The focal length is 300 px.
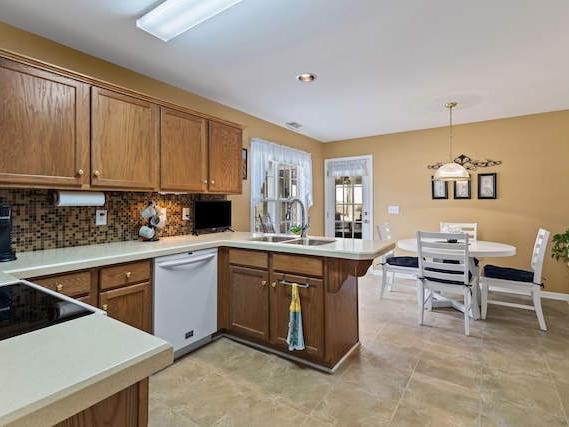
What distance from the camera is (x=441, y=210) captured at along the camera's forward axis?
4.54 m

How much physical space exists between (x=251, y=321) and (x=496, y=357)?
1.96 meters

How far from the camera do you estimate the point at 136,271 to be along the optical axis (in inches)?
81.3

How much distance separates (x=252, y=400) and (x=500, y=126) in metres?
4.55

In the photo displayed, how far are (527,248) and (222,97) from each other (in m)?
4.36

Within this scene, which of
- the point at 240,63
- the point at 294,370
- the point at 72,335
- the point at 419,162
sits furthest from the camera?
the point at 419,162

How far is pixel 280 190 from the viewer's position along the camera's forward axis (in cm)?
452

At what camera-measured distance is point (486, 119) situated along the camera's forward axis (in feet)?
13.5

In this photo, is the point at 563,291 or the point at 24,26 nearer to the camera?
the point at 24,26

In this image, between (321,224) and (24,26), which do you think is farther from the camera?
(321,224)

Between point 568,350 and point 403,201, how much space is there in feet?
9.39

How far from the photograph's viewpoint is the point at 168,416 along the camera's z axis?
5.70 ft

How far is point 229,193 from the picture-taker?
3.23 metres

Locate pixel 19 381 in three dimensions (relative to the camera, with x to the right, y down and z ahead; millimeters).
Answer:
(-487, 309, 574)

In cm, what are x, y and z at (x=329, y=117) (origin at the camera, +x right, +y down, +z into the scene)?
(62, -131, 411)

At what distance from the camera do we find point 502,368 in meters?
2.15

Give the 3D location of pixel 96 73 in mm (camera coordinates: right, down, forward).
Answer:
(-1515, -1131, 2496)

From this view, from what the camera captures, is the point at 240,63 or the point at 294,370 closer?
the point at 294,370

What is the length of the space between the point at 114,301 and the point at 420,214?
4.30 metres

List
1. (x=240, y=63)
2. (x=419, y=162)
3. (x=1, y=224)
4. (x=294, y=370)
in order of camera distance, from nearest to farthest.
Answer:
(x=1, y=224) < (x=294, y=370) < (x=240, y=63) < (x=419, y=162)

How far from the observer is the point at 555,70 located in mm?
2623

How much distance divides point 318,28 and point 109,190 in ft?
6.17

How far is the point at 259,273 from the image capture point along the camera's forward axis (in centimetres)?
244
